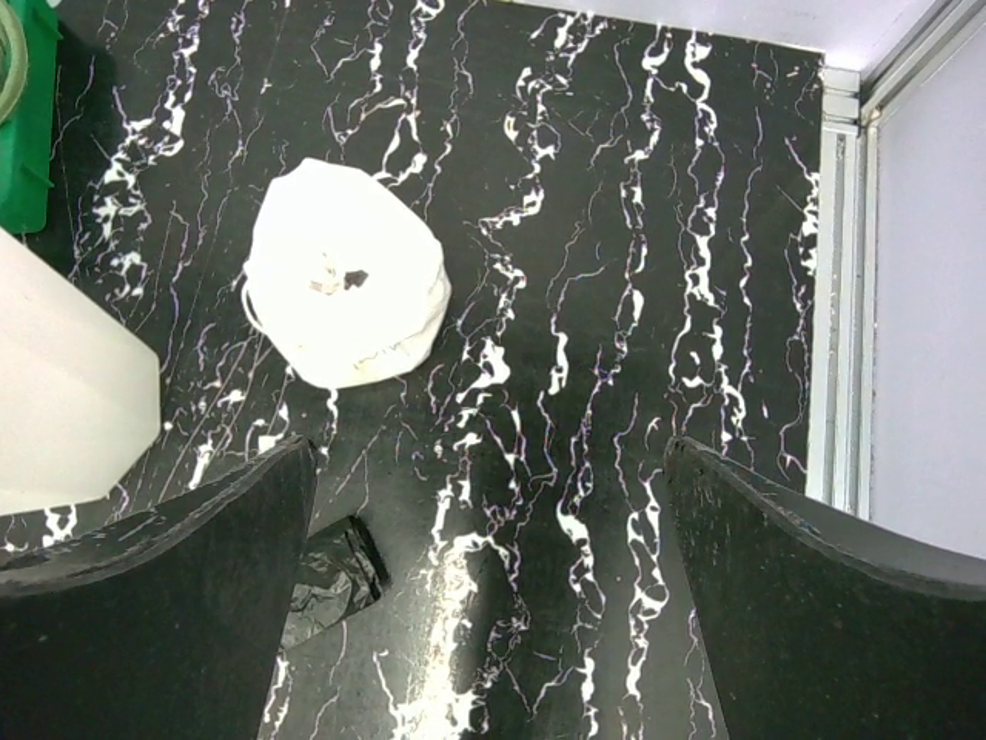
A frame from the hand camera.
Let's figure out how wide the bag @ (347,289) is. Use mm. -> roughly 135 mm
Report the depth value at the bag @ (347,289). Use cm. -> It's 40.4 cm away.
